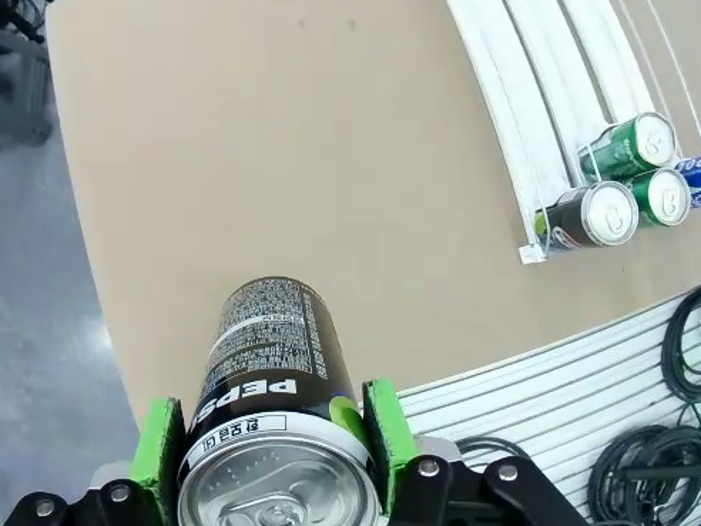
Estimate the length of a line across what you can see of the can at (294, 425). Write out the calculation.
Actual span ≈ 4.6 cm
Edges: (187, 446), (358, 413)
Span in pixels = √((358 − 187)² + (446 − 413)²) = 174 px
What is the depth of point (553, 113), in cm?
50.7
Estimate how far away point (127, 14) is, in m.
0.574
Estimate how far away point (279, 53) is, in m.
0.552
